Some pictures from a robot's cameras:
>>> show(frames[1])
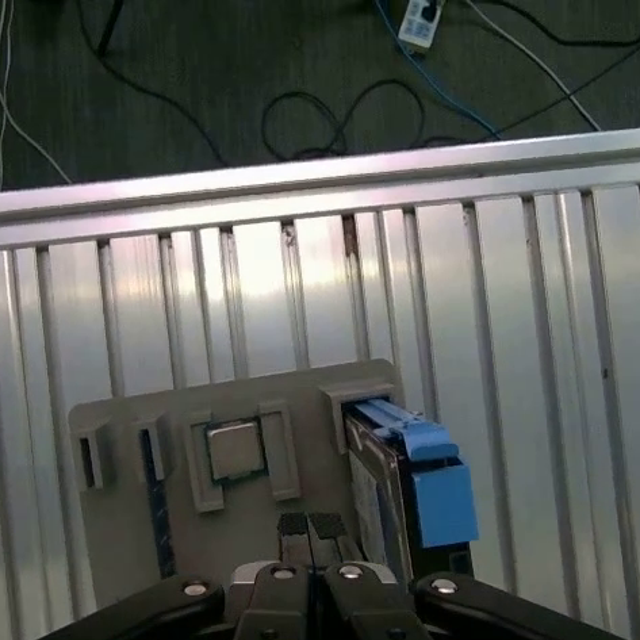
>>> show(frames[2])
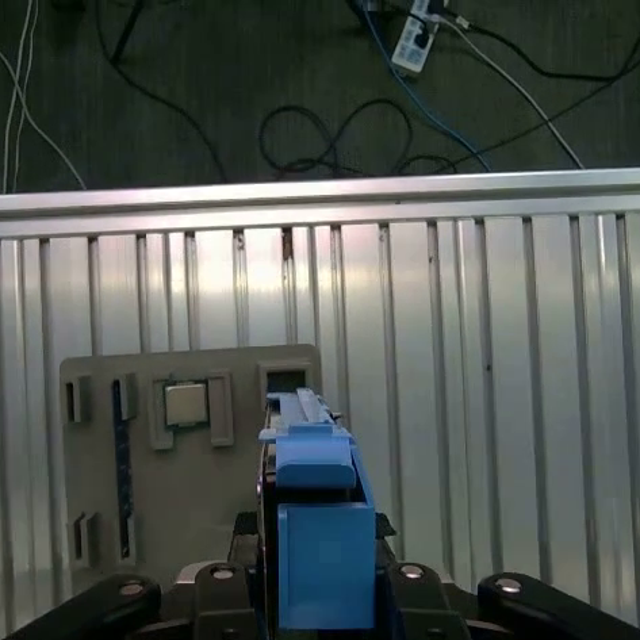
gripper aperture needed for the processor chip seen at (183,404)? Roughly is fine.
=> Around 3 cm.
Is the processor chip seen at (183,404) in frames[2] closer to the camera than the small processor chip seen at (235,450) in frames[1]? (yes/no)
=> No.
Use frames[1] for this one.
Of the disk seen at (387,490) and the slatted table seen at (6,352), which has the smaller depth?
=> The disk.
